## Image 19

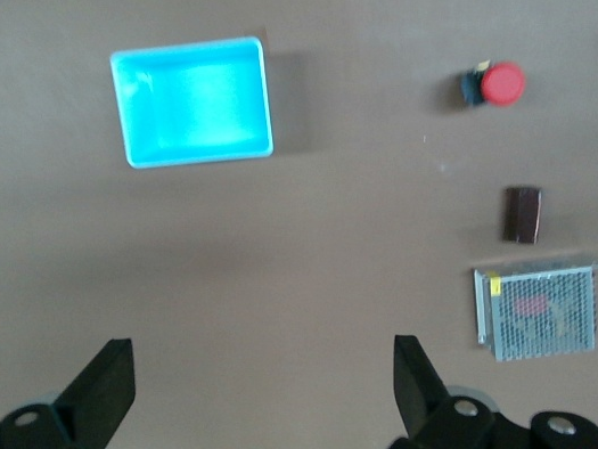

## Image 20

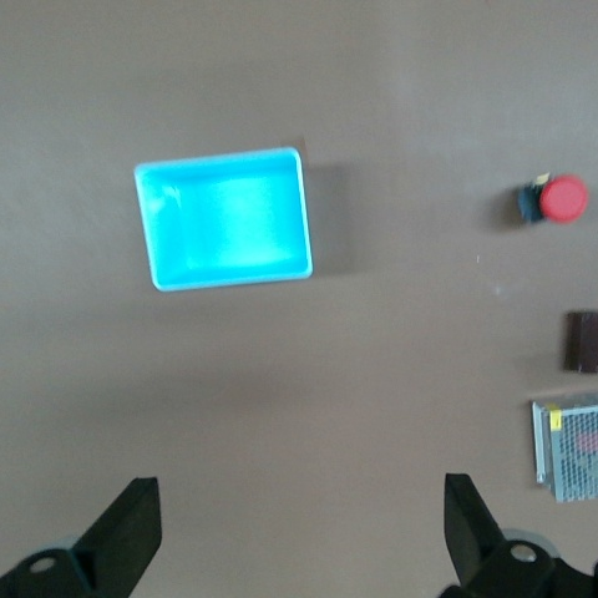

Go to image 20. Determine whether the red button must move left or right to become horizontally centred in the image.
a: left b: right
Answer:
a: left
